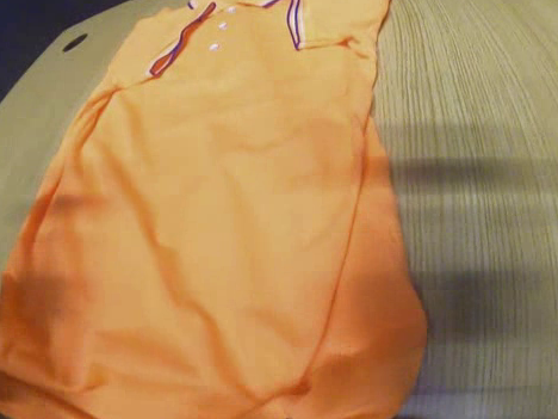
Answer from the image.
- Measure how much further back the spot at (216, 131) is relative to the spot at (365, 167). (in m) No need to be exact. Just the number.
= 0.05
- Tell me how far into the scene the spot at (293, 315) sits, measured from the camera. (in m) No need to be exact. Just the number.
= 0.17
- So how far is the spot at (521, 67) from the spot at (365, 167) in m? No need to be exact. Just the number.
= 0.16
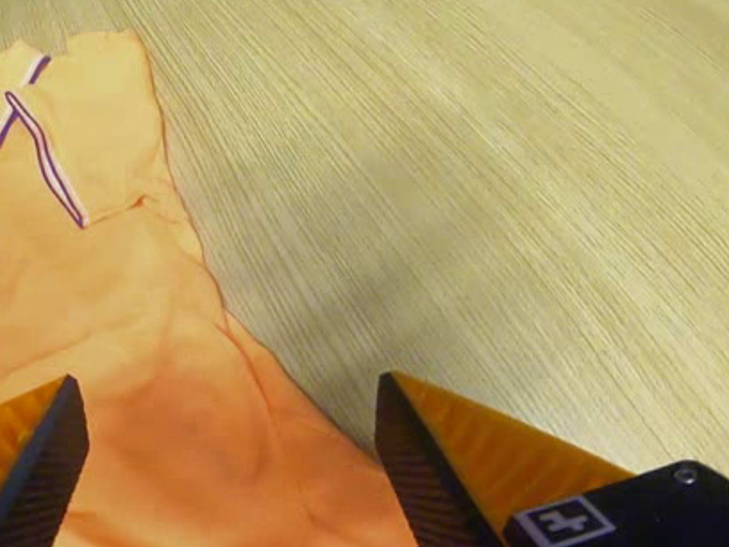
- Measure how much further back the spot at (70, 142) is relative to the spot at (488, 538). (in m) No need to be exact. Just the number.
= 0.25
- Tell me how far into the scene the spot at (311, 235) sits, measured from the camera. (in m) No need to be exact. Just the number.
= 0.31
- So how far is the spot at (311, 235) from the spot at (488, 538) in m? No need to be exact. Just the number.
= 0.23
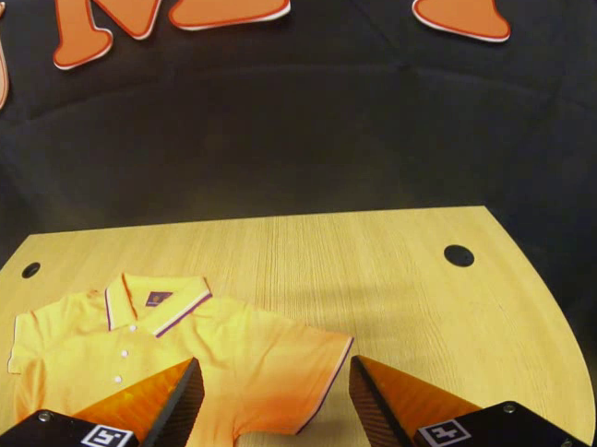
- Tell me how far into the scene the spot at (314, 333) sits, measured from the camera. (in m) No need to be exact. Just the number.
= 0.32
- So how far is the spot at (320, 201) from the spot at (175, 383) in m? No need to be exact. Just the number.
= 0.43
